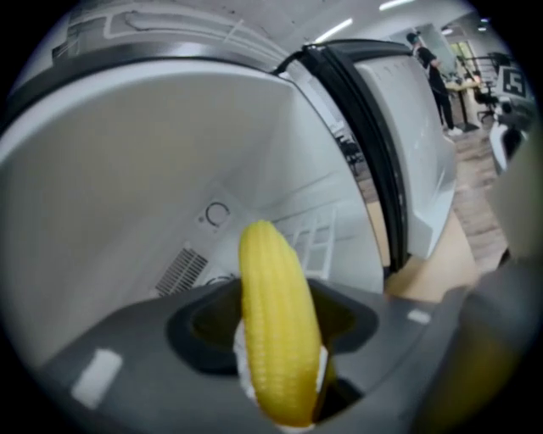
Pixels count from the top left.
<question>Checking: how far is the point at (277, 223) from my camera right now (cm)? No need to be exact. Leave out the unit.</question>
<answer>26</answer>
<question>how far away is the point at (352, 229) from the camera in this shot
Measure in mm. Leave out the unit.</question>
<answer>195</answer>
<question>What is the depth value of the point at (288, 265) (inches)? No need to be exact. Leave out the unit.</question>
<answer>3</answer>
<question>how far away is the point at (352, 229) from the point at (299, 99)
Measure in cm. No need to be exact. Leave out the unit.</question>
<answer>20</answer>
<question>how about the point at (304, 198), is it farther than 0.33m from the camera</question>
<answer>No.</answer>
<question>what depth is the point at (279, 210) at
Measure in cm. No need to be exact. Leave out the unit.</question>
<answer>23</answer>
